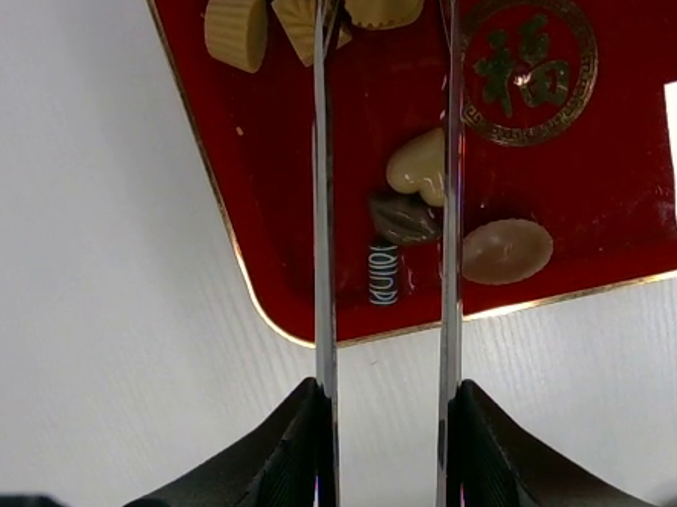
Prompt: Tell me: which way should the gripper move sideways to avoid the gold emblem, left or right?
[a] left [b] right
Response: [a]

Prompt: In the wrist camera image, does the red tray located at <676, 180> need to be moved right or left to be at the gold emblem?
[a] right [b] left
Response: [b]

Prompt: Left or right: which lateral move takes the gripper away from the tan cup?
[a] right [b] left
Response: [a]

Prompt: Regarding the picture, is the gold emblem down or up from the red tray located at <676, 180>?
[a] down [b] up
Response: [b]

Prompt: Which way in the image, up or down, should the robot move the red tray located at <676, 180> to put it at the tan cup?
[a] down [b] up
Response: [b]

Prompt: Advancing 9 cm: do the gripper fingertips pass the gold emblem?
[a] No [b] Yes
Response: [a]

